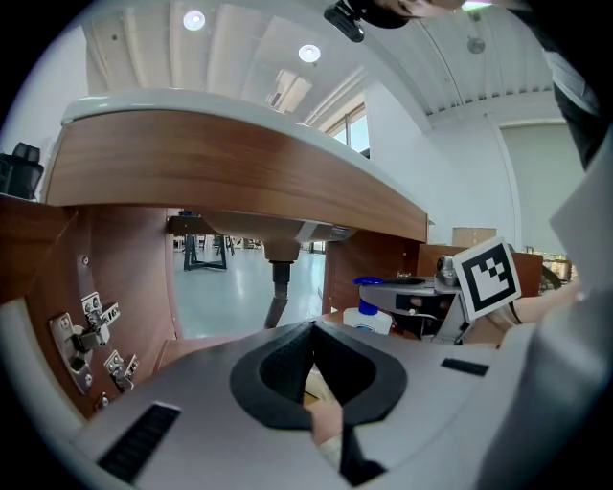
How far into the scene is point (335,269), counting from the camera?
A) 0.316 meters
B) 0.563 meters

B

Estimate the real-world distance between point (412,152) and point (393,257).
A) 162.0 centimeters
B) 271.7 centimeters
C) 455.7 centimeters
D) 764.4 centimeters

B

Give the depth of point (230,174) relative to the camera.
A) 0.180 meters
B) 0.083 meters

B

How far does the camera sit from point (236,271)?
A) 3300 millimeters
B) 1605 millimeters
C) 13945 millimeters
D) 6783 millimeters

B

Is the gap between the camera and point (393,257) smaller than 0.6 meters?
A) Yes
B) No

A

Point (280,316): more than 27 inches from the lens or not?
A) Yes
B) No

B

